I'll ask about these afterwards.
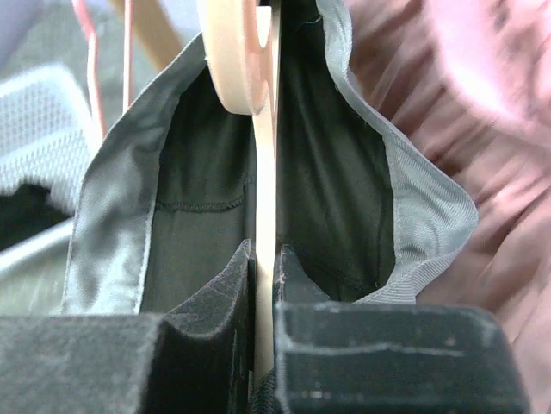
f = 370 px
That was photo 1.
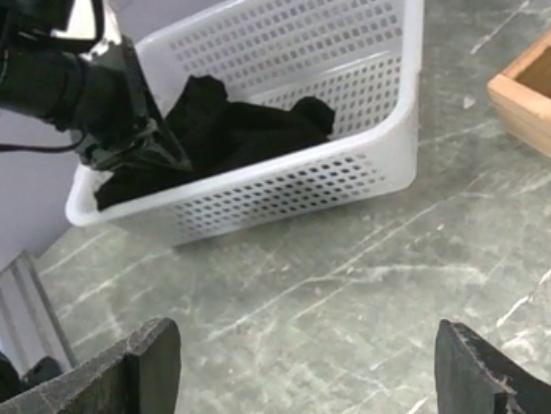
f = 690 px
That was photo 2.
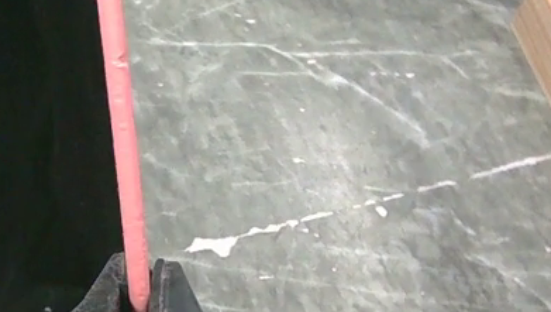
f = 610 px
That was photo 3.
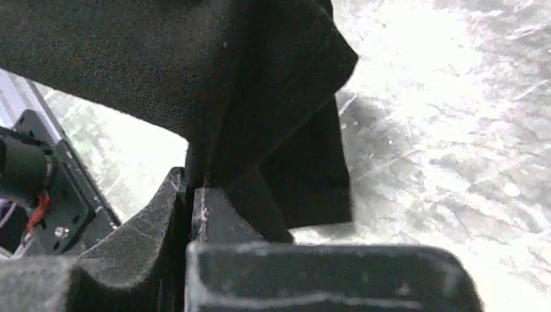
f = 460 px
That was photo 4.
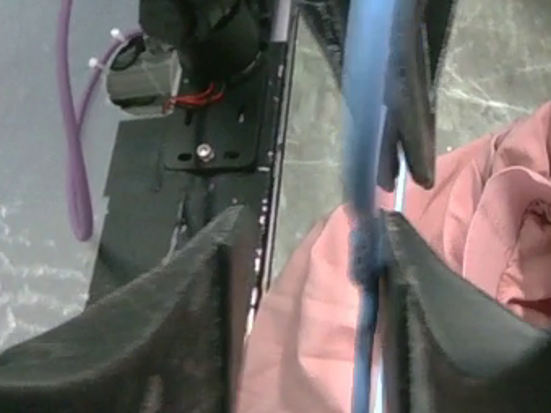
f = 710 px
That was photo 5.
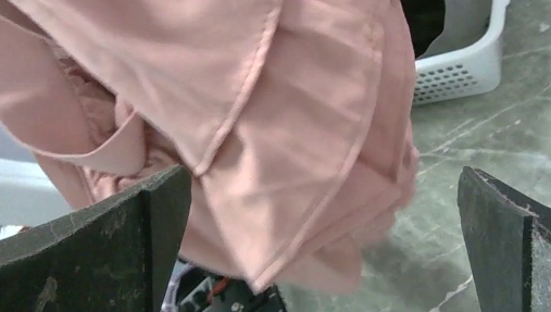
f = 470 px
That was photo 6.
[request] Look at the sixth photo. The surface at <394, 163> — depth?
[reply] The distance from the camera to the surface at <394, 163> is 0.223 meters.
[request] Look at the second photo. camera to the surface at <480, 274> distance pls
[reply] The surface at <480, 274> has a depth from the camera of 0.499 meters.
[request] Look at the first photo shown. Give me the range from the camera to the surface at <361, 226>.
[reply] The estimated depth of the surface at <361, 226> from the camera is 0.188 meters.
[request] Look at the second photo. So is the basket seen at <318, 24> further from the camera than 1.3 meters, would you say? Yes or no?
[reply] no
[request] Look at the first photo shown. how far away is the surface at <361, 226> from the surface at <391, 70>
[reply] The estimated distance from the surface at <361, 226> to the surface at <391, 70> is 0.105 meters.
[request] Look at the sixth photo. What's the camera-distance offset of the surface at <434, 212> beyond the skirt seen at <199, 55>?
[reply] The front-to-back separation from the skirt seen at <199, 55> back to the surface at <434, 212> is 0.278 meters.
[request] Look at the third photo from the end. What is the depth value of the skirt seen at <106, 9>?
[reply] The distance between the lens and the skirt seen at <106, 9> is 0.125 meters.
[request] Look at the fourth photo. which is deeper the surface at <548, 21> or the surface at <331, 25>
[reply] As for the surface at <548, 21> and the surface at <331, 25>, the farther away is the surface at <548, 21>.
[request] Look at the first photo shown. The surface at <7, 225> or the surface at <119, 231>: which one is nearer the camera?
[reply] Comparing the surface at <7, 225> and the surface at <119, 231>, the smaller distance from the camera belongs to the surface at <119, 231>.
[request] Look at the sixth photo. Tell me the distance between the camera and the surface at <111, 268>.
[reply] The estimated depth of the surface at <111, 268> from the camera is 0.105 meters.
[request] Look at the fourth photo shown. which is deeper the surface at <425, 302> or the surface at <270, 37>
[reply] Of the pair the surface at <425, 302> and the surface at <270, 37>, the one farther out is the surface at <270, 37>.
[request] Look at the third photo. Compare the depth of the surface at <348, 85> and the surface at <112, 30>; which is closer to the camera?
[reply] The nearer to the camera, of the surface at <348, 85> and the surface at <112, 30>, is the surface at <112, 30>.
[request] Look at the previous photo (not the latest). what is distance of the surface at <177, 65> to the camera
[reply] The camera is separated from the surface at <177, 65> by 0.557 meters.
